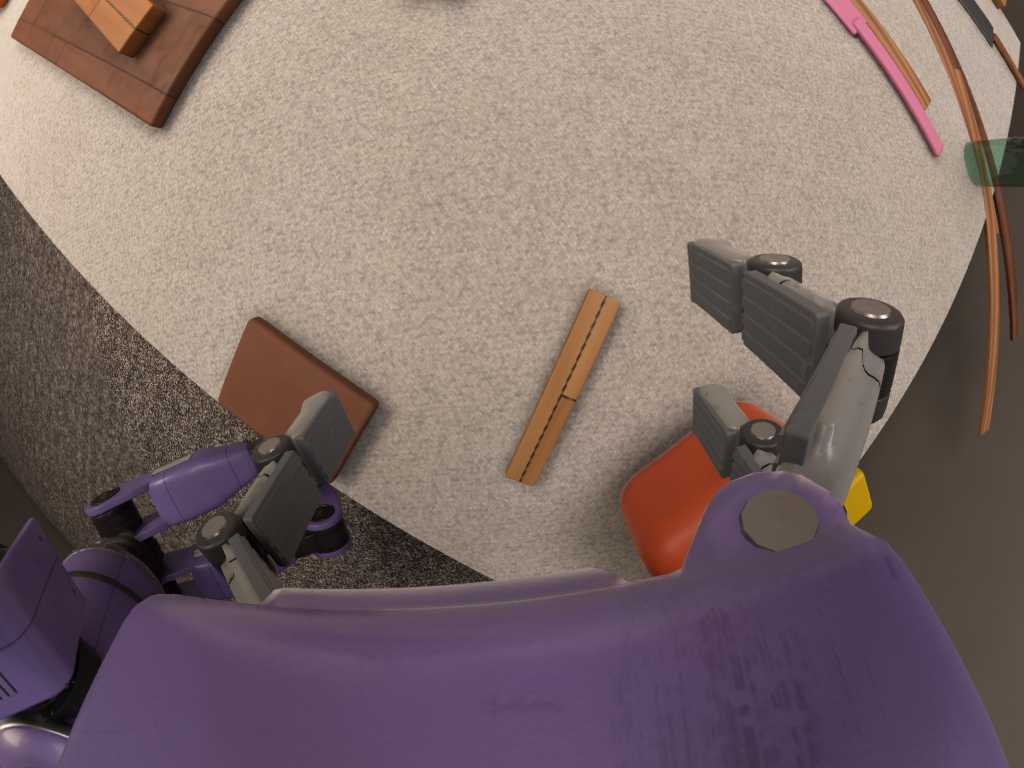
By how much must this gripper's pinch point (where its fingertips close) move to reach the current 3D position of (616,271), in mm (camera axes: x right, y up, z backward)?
(95, 101, -227)

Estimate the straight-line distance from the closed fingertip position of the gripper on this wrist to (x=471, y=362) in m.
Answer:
0.255

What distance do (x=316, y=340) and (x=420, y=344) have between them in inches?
4.22

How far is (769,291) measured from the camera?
0.081 m

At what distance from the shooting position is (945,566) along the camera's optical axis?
520 millimetres

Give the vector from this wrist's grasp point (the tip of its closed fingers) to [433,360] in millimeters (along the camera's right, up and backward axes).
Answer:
(-74, 21, -251)

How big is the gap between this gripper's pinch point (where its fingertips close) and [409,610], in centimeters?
11.5

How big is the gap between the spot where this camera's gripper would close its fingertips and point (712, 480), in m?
0.249

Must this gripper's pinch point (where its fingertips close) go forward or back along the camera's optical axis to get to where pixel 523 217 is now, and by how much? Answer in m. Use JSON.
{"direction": "forward", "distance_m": 0.213}

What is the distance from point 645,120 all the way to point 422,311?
27.6cm

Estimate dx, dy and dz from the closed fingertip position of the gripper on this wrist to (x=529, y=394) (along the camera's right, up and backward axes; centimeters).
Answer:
(1.7, -1.1, -26.0)

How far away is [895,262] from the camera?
360 mm

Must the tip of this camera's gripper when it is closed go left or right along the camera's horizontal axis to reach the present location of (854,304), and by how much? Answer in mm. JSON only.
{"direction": "right", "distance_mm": 65}

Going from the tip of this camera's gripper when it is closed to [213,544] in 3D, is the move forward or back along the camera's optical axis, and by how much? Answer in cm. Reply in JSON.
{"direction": "back", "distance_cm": 6.3}

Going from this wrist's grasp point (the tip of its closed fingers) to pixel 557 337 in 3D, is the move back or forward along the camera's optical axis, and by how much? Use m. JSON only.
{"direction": "forward", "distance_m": 0.245}

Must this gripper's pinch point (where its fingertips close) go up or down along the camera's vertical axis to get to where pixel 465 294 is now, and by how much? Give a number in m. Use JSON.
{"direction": "up", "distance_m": 0.079}

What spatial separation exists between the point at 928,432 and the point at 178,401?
2318 mm

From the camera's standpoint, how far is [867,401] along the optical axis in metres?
0.049

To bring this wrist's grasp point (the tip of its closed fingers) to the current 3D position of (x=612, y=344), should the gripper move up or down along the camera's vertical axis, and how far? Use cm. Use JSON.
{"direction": "up", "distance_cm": 3.6}

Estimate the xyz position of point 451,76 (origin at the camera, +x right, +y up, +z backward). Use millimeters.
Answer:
(-55, 281, -320)
